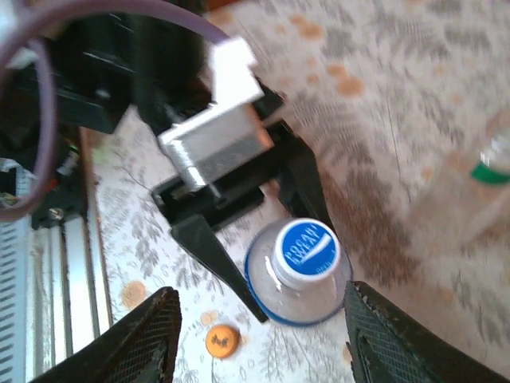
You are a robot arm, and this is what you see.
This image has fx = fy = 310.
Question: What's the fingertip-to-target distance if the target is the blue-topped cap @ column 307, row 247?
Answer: 2.0 in.

